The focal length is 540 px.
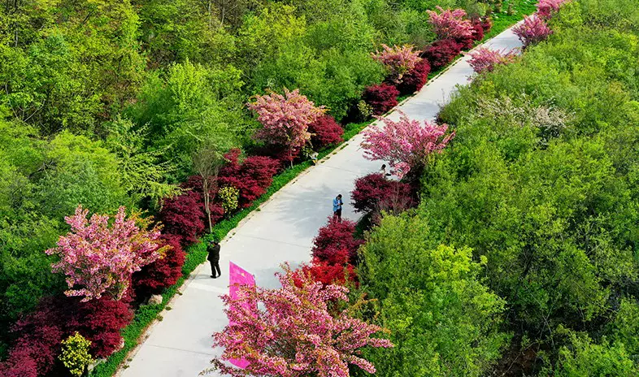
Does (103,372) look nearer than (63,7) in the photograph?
Yes

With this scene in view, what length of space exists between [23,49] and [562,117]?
23.8 metres

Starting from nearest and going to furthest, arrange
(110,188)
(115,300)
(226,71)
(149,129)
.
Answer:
(115,300) → (110,188) → (149,129) → (226,71)

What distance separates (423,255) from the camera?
12750 millimetres

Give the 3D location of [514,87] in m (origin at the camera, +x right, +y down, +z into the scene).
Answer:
(8.12, -4.22, 22.64)

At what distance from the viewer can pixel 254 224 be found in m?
19.4

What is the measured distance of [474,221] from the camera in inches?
553

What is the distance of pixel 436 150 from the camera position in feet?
62.6

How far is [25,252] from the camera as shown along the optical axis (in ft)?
50.3

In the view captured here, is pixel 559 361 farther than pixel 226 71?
No

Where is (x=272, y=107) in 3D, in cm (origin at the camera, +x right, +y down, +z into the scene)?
(-185, -321, 2152)

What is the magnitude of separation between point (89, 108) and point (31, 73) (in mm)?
2556

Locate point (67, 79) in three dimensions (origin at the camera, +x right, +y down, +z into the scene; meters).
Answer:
(-10.64, -4.62, 22.95)

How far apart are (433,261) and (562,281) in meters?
3.11

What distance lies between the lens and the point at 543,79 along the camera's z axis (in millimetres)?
22062

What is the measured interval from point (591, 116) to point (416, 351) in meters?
14.1

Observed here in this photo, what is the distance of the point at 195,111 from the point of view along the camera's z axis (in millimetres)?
22031

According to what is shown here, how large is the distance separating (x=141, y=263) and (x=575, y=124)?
52.0 feet

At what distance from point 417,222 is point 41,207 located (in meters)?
11.3

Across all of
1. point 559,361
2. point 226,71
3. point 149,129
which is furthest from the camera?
point 226,71

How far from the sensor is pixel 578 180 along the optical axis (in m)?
14.3

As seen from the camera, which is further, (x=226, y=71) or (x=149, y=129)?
(x=226, y=71)

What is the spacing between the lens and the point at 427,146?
1912 centimetres
